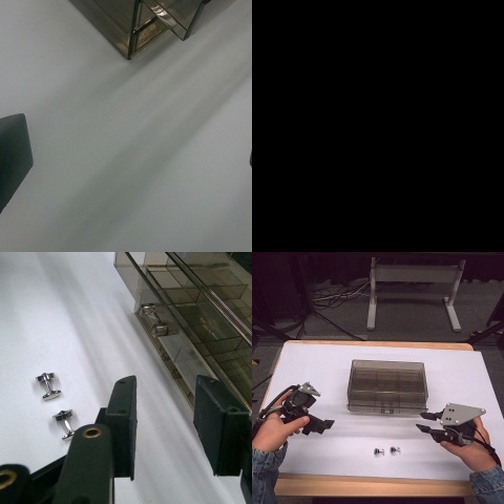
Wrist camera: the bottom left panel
depth from camera for the spot at pixel [113, 322]
Use a full sentence.
The spot at pixel [113, 322] is at a depth of 306 mm.

Which is the more distant of the spot at pixel [191, 455] and the spot at pixel [244, 312]? Use a full sentence.
When the spot at pixel [191, 455] and the spot at pixel [244, 312] are compared by camera distance, the farther is the spot at pixel [244, 312].

Is the spot at pixel [12, 353] out past 100 mm from the camera?
Yes

How much distance separates the camera from the spot at pixel [25, 331]? Use a full sentence.
Measured from the camera, the spot at pixel [25, 331] is 276 mm away.

Camera distance of the spot at pixel [162, 436]? Use a full sentence.
In camera coordinates, the spot at pixel [162, 436] has a depth of 216 mm.

need distance the spot at pixel [162, 436] to the spot at pixel [244, 312]
Use a full sentence.
A straight line from the spot at pixel [162, 436] to the spot at pixel [244, 312] would be 196 mm long.

Report the depth value at the spot at pixel [54, 329]. Use a full sentence.
Relative to the camera, the spot at pixel [54, 329] sits at a depth of 284 mm.

Now find how far the spot at pixel [54, 329] is from the spot at pixel [113, 322]. Use a full sentence.
The spot at pixel [54, 329] lies at a distance from the spot at pixel [113, 322] of about 75 mm.

